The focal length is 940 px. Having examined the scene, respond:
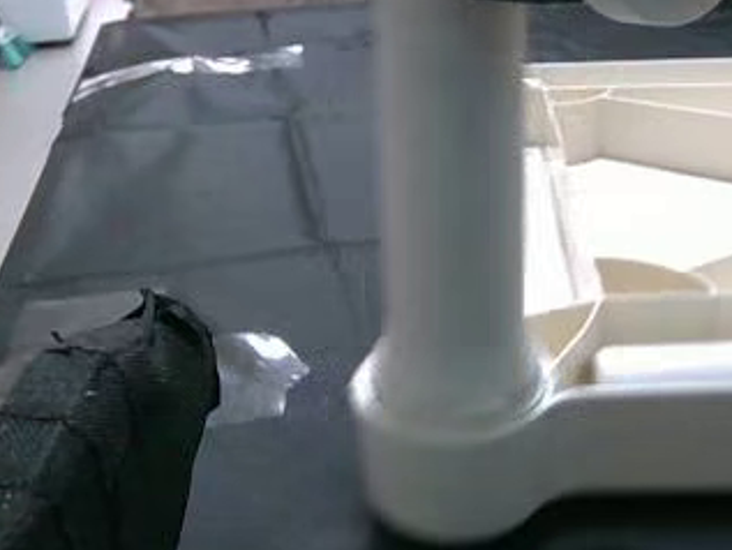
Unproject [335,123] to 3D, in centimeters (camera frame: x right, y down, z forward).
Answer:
(-1.7, -9.2, 57.0)

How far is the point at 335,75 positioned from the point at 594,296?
1.379 ft

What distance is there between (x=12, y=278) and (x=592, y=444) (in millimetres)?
269

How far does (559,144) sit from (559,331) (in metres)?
0.172

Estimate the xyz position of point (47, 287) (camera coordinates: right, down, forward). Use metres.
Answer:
(-0.130, 0.005, 0.402)

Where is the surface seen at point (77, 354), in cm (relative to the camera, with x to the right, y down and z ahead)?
(-2.6, 0.7, 8.8)

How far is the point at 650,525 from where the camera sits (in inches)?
9.59

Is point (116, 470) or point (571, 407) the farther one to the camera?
point (571, 407)

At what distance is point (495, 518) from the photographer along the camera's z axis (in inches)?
9.61

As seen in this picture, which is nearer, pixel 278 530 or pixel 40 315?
pixel 278 530

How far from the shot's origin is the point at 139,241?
1.434 feet

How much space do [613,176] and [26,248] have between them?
271mm

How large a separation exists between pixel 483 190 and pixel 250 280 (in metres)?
0.198

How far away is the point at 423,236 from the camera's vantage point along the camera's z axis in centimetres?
22.0

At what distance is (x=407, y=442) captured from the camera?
238 millimetres

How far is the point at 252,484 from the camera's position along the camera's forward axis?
0.902 feet

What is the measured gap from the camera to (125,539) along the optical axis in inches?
3.12

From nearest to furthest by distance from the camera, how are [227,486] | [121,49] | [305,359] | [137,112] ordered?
[227,486] → [305,359] → [137,112] → [121,49]

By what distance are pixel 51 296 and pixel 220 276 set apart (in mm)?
67

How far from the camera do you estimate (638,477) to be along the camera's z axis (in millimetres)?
251

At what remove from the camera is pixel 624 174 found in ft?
1.430

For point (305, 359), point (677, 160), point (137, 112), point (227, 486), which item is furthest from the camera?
point (137, 112)

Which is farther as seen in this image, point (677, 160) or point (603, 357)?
point (677, 160)
